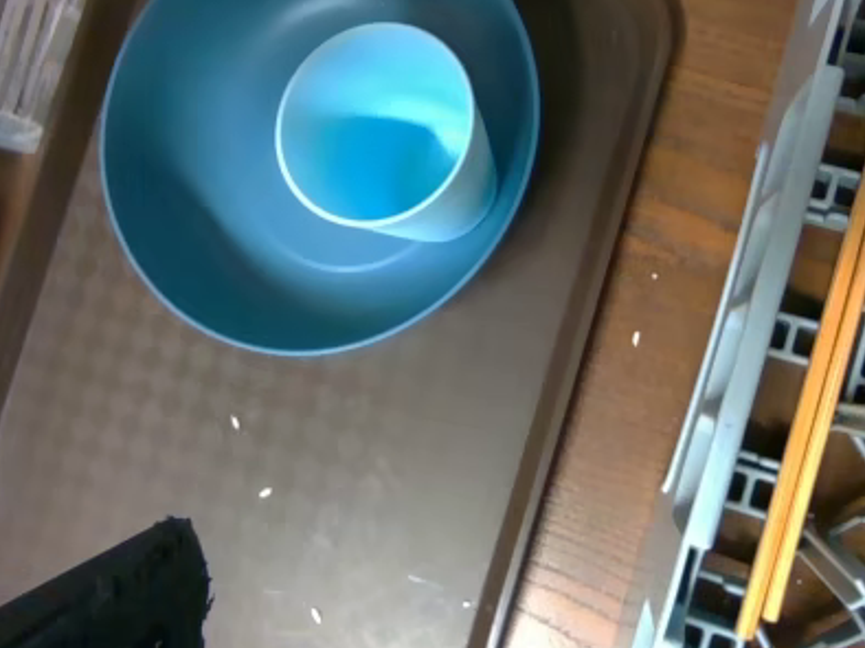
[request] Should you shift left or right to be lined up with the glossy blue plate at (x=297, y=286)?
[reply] left
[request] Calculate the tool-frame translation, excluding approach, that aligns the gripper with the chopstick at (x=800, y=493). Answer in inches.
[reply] 3.3 in right, 3.1 in down
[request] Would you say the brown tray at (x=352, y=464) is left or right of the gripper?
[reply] left
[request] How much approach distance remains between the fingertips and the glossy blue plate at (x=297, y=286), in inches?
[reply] roughly 9.7 in
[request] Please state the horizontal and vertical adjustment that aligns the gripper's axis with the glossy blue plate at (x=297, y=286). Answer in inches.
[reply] 4.7 in left, 2.3 in down
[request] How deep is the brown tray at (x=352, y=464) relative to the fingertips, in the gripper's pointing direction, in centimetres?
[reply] roughly 20.7 cm
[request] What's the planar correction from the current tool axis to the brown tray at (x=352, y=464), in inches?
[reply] 3.6 in left, 5.3 in down
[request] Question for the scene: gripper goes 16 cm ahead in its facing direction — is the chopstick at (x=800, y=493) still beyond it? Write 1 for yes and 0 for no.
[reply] 0
